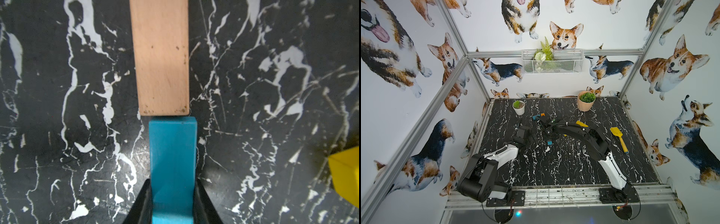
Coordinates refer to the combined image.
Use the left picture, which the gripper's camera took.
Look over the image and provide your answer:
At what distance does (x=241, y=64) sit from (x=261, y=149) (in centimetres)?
5.7

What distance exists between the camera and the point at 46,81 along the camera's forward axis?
90 mm

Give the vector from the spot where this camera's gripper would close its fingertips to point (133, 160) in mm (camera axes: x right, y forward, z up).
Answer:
(-33, 2, 16)

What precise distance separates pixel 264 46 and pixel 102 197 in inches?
6.25

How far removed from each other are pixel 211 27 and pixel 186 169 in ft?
0.267

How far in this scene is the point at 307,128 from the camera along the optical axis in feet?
0.275

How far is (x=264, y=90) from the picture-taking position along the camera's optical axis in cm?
8.1

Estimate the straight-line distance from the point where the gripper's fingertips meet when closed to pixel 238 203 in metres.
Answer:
0.052

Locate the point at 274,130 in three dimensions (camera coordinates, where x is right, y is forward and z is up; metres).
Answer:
(0.069, 0.086, -0.011)

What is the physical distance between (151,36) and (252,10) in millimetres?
61

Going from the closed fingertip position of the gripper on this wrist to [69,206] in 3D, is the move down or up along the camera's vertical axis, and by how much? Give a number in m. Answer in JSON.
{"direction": "down", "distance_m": 0.027}

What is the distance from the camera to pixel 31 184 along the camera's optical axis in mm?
109

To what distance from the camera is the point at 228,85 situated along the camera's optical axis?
82 mm

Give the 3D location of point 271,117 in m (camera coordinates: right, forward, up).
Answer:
(0.065, 0.084, -0.003)

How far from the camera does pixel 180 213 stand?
80 mm

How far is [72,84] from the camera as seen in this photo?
0.292ft

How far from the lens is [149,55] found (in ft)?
0.222

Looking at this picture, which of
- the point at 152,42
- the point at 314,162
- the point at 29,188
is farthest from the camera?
the point at 29,188

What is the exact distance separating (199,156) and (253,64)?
0.067 metres

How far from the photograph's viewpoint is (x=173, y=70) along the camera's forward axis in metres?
0.068

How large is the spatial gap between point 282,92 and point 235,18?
0.171 ft

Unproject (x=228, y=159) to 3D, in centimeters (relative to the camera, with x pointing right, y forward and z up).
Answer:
(4.0, 9.2, -3.1)

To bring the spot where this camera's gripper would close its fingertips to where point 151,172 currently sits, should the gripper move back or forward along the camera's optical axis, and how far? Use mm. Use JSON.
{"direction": "back", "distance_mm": 19}

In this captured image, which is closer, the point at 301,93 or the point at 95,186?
the point at 301,93

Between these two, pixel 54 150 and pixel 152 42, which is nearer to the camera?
pixel 152 42

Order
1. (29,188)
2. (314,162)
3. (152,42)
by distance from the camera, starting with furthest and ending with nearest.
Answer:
(29,188), (314,162), (152,42)
